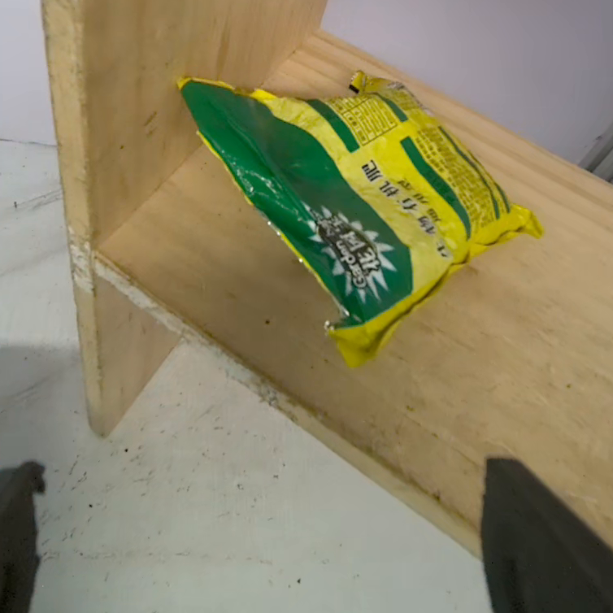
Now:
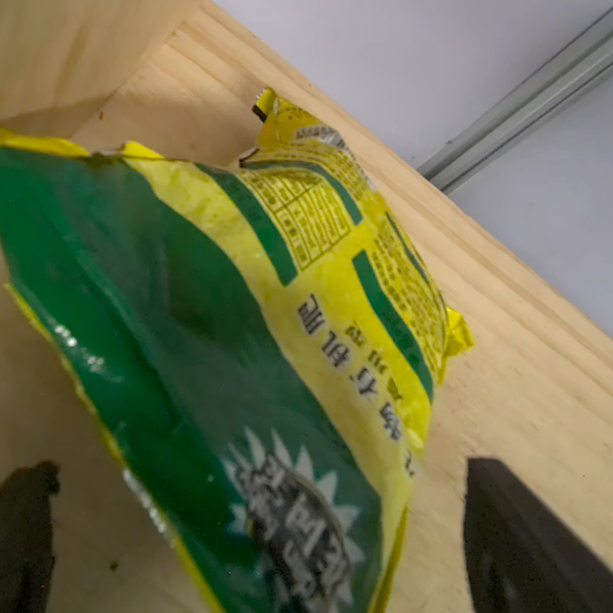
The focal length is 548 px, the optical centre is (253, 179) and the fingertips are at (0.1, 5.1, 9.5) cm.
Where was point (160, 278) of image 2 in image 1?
[271, 136]
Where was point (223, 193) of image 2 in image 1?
[310, 107]
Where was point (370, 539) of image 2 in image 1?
[399, 264]
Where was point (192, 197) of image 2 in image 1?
[293, 112]
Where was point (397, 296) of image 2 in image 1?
[437, 164]
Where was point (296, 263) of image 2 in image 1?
[358, 141]
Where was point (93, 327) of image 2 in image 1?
[241, 154]
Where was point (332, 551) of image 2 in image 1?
[369, 254]
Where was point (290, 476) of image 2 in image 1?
[345, 224]
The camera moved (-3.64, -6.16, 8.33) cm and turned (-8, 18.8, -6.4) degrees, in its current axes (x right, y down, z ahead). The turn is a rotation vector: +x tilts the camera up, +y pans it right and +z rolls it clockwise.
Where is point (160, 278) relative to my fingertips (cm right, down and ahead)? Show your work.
Match in image 1: (271, 136)
Lens distortion: small
Without the rotation = (271, 136) rotated by (8, -18.8, 6.4) degrees = (94, 45)
Shift in y = 45 - 278 = -233 px
Pixels from centre = 45 - 179 = -134 px
Depth = (focal length * move down - pixels from centre * move ahead) / shift = (548 * (-6.16) - (-134) * 8.33) / (-233) = (-3375.68 - (-1116.22)) / (-233) = -2259.46 / (-233) = 9.7 cm
Right of the camera ≈ -1.6 cm
Down from the camera ≈ 1.6 cm
Offset = (right, down, depth) - fingertips = (-1.6, 1.6, 9.7) - (0.1, 5.1, 9.5) = (-1.7, -3.5, 0.2) cm
Between the fingers? no
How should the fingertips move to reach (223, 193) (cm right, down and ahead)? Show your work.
Match in image 1: (310, 107)
Lens distortion: small
Without the rotation = (310, 107) rotated by (8, -18.8, 6.4) degrees = (140, 21)
Shift in y = 21 - 193 = -172 px
Pixels from centre = 21 - 179 = -158 px
Depth = (focal length * move down - pixels from centre * move ahead) / shift = (548 * (-6.16) - (-158) * 8.33) / (-172) = (-3375.68 - (-1316.14)) / (-172) = -2059.54 / (-172) = 12.0 cm
Right of the camera = (x - centre x) * depth / focal length = (223 - 253) * 12.0 / 548 = -0.7 cm
Down from the camera = (y - centre y) * depth / focal length = (193 - 179) * 12.0 / 548 = 0.3 cm
Offset = (right, down, depth) - fingertips = (-0.7, 0.3, 12.0) - (0.1, 5.1, 9.5) = (-0.8, -4.8, 2.5) cm
Between the fingers? no
